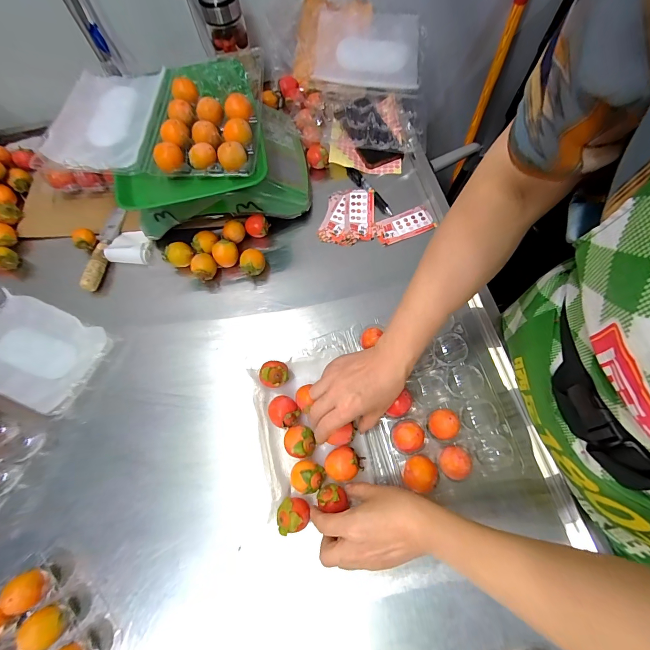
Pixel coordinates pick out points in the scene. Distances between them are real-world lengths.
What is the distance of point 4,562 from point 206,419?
28.4 centimetres

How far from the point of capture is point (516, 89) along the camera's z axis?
2.831 feet

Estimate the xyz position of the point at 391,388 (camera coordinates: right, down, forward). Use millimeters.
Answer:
(73, 70, 369)

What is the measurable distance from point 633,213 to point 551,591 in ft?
0.817

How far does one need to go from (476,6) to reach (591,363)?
2.506 ft

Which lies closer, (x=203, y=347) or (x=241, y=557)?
(x=241, y=557)

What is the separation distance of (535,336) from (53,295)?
0.687m

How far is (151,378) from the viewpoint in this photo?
1.612 ft

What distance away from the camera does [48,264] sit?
0.598 meters

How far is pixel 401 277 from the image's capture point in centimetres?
136.8

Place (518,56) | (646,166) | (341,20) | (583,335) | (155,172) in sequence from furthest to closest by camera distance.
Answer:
(518,56) → (341,20) → (155,172) → (583,335) → (646,166)

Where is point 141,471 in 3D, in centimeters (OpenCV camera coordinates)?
(-24.5, 19.5, 44.5)

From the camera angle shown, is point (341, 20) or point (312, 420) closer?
point (312, 420)

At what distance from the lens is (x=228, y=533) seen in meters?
0.411

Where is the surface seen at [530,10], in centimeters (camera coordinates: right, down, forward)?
(43.0, -66.0, 70.1)

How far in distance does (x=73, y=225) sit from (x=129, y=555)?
545mm

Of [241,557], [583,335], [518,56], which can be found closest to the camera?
[583,335]

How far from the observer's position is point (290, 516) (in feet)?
1.246

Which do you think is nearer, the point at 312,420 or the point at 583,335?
the point at 583,335

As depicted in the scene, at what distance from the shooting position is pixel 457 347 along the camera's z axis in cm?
46.1

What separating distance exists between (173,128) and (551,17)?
0.851 metres

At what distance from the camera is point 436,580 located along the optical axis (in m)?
0.383

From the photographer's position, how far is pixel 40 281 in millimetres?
589
